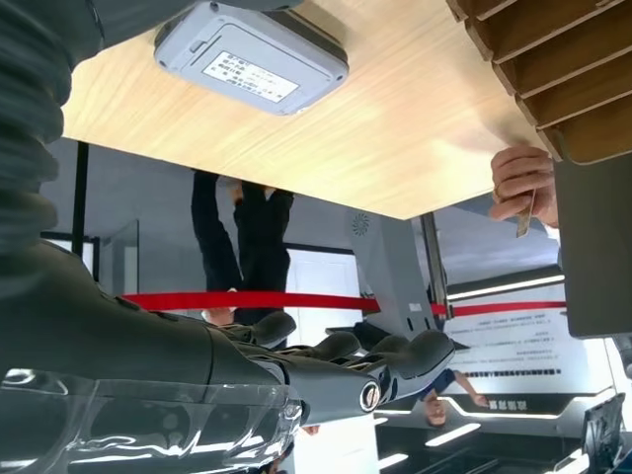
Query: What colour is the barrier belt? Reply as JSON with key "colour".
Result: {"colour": "red"}
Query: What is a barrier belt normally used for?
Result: Keeping people out of an area
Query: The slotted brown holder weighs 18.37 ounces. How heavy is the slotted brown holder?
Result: 18.37 ounces
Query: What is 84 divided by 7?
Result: 84 divided by 7 is 12.
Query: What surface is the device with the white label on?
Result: It is on a light wooden tabletop.
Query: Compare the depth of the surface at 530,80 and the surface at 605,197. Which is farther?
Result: surface at 605,197
